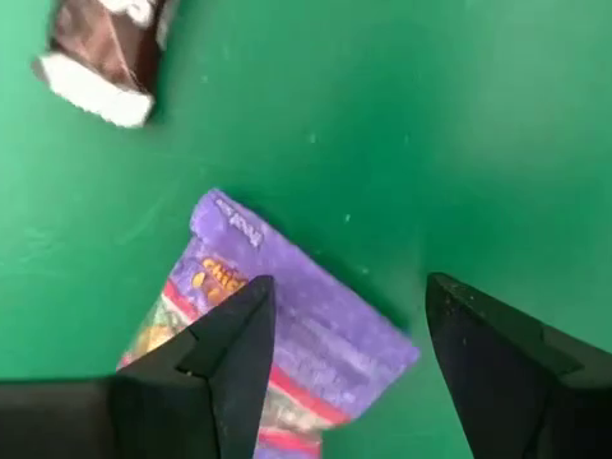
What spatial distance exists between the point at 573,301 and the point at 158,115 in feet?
0.409

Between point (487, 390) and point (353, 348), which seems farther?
point (353, 348)

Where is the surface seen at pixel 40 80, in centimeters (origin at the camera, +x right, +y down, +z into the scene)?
(-7.6, -4.2, 11.8)

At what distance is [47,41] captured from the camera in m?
0.106

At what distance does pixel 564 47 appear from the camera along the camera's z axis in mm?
96

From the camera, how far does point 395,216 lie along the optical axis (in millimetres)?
113

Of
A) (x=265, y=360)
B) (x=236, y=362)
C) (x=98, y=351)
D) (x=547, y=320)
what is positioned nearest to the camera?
(x=236, y=362)

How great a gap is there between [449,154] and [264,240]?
53 millimetres

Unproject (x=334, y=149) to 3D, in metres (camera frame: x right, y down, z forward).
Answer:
(0.008, -0.021, 0.111)

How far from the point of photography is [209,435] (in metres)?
0.058

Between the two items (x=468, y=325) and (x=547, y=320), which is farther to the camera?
(x=547, y=320)

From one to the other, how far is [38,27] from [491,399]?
0.469 ft

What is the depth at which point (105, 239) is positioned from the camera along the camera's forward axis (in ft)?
0.422

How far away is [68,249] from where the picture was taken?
0.132 m

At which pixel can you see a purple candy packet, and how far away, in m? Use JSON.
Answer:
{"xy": [283, 338], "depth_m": 0.113}

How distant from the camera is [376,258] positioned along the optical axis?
0.117m

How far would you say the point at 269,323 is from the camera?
0.306 feet

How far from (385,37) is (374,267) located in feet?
0.197
